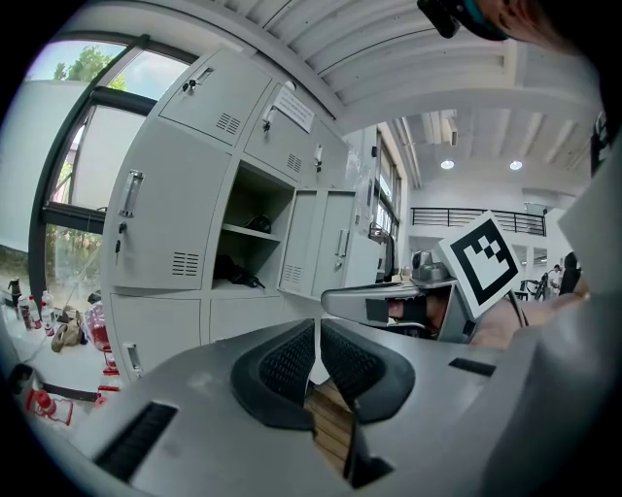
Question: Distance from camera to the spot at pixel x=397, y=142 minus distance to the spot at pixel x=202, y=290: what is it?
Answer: 344.5 cm

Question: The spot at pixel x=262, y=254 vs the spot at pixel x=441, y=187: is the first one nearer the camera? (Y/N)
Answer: Y

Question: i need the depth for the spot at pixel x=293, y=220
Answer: 58.3 cm

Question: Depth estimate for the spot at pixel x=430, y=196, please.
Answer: 537.7 cm

